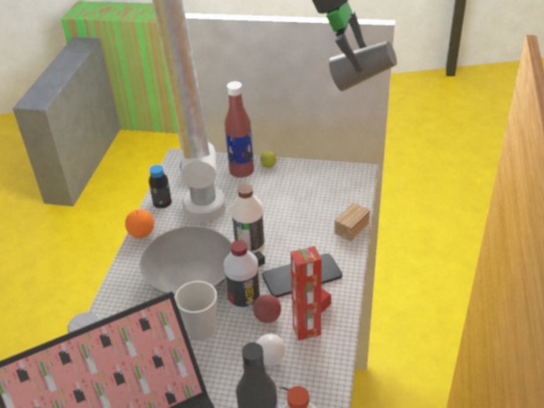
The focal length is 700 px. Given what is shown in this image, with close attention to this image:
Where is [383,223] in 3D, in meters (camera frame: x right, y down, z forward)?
(0.457, 0.082, 2.872)

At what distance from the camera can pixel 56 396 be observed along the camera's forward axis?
1.067m

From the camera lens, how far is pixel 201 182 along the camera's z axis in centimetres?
144.3

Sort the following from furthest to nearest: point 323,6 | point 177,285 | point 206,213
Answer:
point 206,213, point 177,285, point 323,6

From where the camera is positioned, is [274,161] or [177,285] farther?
[274,161]

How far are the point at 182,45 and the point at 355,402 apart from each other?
4.636 feet

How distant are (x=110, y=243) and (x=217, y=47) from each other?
1425 mm

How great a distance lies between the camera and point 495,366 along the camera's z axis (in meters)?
1.396

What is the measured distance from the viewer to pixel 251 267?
1253mm

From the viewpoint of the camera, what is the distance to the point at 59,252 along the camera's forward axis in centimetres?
281.5

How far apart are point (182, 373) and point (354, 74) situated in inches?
24.95

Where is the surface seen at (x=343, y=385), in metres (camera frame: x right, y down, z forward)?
(0.121, 0.307, 1.183)

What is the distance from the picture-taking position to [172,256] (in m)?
1.420

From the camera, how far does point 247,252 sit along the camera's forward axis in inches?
49.44

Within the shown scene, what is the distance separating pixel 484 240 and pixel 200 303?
2.577ft

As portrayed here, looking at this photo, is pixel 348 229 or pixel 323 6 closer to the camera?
pixel 323 6

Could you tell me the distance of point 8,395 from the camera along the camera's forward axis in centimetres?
103.9

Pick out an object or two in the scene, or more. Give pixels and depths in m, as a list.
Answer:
- ball [268,160]: 1.622 m
- cup [197,301]: 1.278 m
- bottle [159,187]: 1.513 m
